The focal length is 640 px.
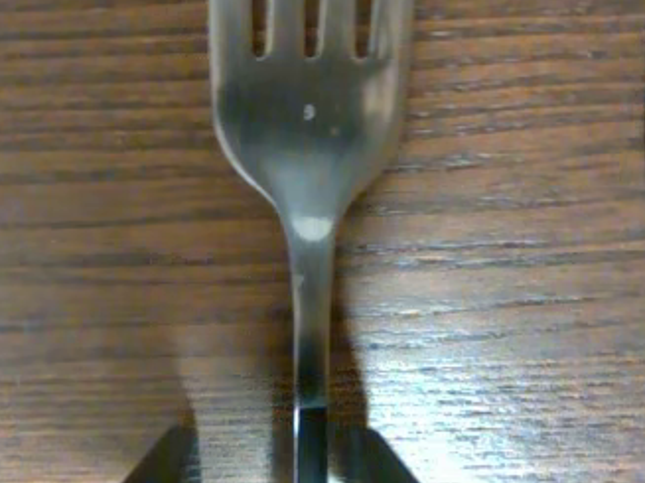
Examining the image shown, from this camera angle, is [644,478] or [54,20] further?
[644,478]

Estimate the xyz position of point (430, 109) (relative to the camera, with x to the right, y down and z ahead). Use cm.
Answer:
(1.4, -1.7, 8.4)

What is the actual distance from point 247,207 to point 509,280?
0.04 metres

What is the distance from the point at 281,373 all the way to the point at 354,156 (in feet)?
0.11

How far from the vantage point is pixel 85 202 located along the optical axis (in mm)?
83

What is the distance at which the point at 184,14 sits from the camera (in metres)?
0.08

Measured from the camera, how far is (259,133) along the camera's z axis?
80 mm

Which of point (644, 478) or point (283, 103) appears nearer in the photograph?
point (283, 103)

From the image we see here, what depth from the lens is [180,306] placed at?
8.9 cm

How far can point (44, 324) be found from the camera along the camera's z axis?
88 millimetres

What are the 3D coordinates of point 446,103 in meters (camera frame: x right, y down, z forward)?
(0.016, -0.018, 0.084)

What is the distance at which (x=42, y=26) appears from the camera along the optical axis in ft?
0.25

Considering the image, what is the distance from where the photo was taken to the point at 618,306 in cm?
9.7

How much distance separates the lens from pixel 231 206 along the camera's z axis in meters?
0.09

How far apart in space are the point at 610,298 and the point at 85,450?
81 millimetres

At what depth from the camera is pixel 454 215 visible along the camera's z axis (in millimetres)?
89

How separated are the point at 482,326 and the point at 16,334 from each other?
0.07 meters

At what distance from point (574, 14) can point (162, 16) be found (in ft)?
0.17

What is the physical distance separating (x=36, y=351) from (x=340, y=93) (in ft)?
0.18

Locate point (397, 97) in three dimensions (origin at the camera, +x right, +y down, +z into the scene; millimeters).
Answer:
(9, -18, 82)
